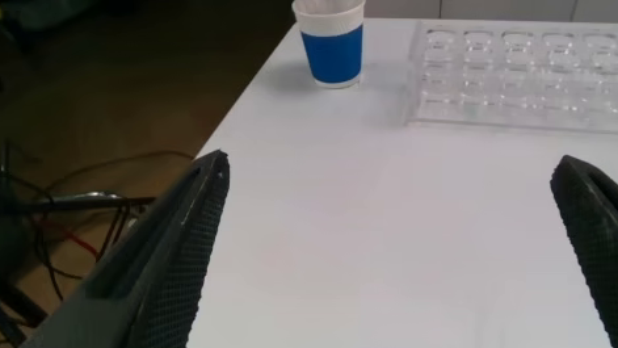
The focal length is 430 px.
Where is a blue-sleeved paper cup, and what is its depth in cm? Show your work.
Position in the image: (329, 30)
Edges: (304, 44), (361, 36)
Size in the image = √((361 − 304)² + (44 − 36)²) = 58 px
Actual size ≈ 6.3 cm
Distance = focal length × actual size / size in the image = 430 × 6.3 / 58 = 46.7 cm
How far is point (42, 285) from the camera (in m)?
1.226
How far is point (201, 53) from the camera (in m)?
2.236
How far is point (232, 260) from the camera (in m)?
0.336
